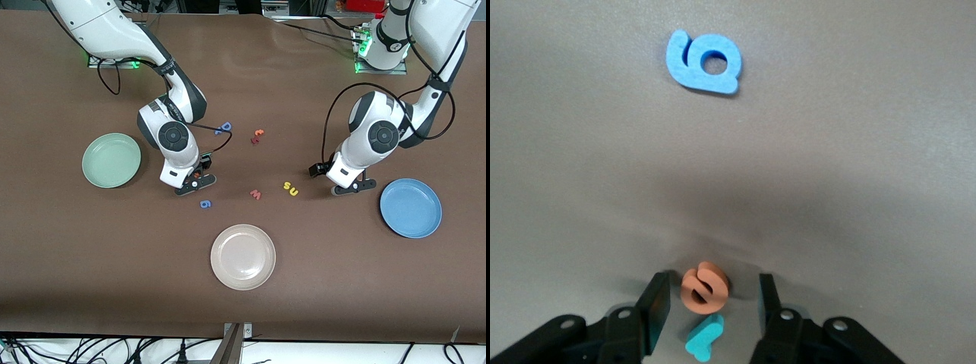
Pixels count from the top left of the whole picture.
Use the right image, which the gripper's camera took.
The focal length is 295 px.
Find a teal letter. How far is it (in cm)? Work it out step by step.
Position in the image: (705, 338)
Edge pixels: (693, 329), (714, 339)
Size in the image = √((714 − 693)² + (339 − 329)²) = 23 px
Actual size ≈ 1.3 cm
Depth = focal length × actual size ÷ size in the image = 295 × 1.3 ÷ 23 = 16.7 cm
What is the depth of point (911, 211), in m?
0.152
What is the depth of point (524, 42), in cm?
13.4
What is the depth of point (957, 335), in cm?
16.9
